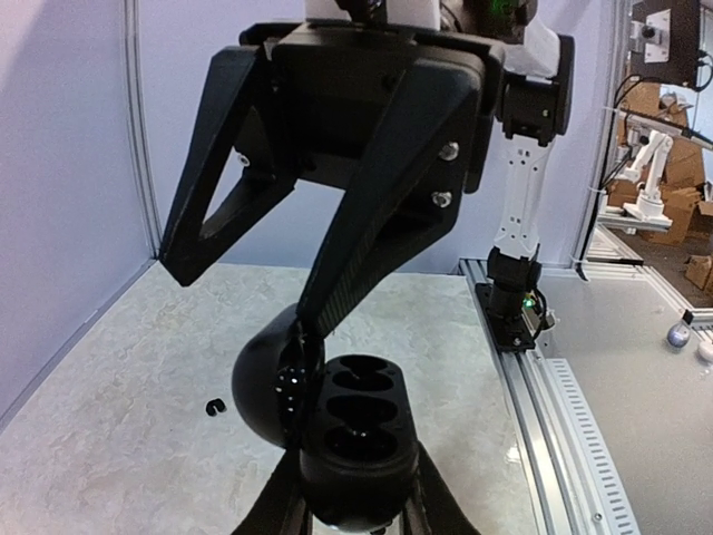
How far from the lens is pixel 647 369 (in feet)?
1.619

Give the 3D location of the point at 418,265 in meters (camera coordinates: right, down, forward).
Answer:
(0.147, 0.008, 0.849)

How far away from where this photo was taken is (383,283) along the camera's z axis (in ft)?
2.438

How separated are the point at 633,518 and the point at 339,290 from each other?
0.467 m

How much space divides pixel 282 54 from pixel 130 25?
813mm

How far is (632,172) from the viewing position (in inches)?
40.82

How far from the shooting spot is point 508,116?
0.419 meters

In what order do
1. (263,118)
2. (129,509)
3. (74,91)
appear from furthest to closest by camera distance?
(74,91) > (129,509) > (263,118)

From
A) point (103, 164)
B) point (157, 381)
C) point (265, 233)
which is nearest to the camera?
point (157, 381)

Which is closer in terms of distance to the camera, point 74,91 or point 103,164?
point 74,91

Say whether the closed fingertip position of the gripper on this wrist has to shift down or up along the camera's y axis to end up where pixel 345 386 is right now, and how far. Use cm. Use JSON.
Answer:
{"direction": "up", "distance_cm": 1.7}

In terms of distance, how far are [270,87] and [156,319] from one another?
24.15 inches

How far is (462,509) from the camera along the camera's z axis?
331 mm

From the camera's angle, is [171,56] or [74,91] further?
[171,56]

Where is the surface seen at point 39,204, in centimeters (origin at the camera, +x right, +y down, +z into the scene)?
(-52.5, -9.7, 48.0)

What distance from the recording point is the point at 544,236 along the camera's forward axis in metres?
0.786

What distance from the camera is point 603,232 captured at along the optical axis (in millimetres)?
1026

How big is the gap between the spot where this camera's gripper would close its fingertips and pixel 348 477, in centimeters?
3.6

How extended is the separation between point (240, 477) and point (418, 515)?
1.252 feet

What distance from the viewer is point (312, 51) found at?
0.360 ft

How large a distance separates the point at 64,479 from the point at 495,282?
701 millimetres

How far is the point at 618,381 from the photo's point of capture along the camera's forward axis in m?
0.479

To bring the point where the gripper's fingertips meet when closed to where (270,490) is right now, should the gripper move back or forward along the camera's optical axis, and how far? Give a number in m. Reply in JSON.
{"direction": "back", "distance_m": 0.025}

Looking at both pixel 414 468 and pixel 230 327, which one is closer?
pixel 414 468

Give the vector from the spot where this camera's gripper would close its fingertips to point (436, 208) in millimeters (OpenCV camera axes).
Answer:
(28, -71, 35)

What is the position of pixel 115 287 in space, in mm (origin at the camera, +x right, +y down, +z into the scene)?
(-518, 54, 714)

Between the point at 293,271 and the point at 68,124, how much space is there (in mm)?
542
